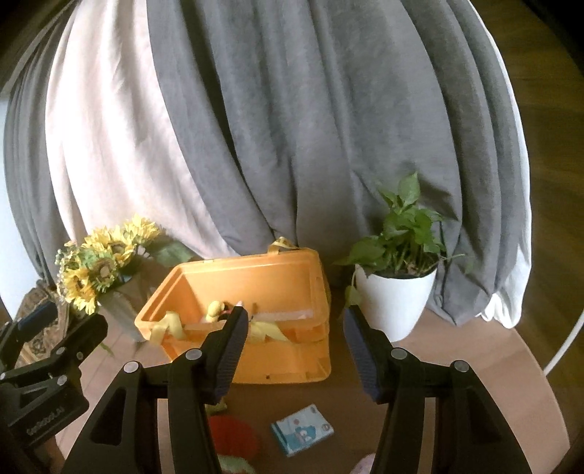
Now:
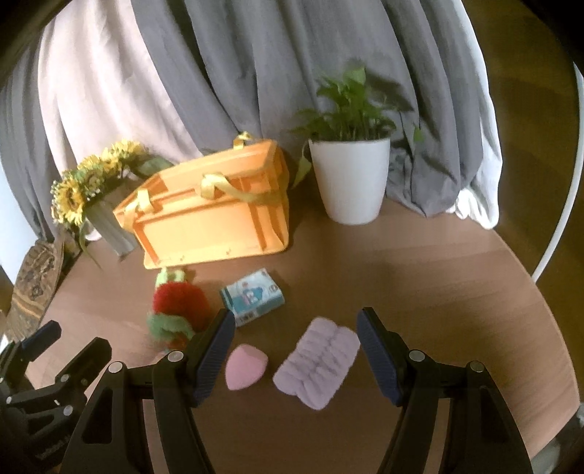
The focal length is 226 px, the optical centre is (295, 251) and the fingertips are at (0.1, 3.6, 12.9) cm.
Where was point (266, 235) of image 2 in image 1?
[310, 366]
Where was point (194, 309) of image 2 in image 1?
[248, 448]
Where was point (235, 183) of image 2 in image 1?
[288, 334]
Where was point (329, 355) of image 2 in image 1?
out of view
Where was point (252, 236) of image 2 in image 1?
[294, 367]
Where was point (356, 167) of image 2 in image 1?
[404, 298]
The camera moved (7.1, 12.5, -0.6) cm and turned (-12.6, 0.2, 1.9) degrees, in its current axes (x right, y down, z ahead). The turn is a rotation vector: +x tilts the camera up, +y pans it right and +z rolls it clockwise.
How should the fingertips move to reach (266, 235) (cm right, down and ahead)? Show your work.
Match in image 1: (310, 366)
Lens distortion: too large to triangulate
Estimated depth ≈ 34.5 cm
Right of the camera = (x - centre x) · depth / focal length = (266 - 295) · 34.5 / 226 = -4.4 cm
Down from the camera = (y - centre y) · depth / focal length = (235 - 251) · 34.5 / 226 = -2.4 cm
Offset = (right, down, depth) - fingertips = (-4.4, -2.4, 34.5) - (0.1, 3.6, 12.9) = (-4.5, -6.0, 21.6) cm
Between the fingers? no
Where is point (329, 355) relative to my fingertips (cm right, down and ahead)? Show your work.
Match in image 1: out of view, so can't triangulate
Estimated depth ≈ 18.6 cm
Right of the camera ≈ 3.0 cm
Down from the camera ≈ 9.4 cm
Offset = (right, down, depth) - fingertips = (3.0, 9.4, 18.6) - (0.1, 3.6, 12.9) = (2.9, 5.8, 5.7) cm
Between the fingers? no
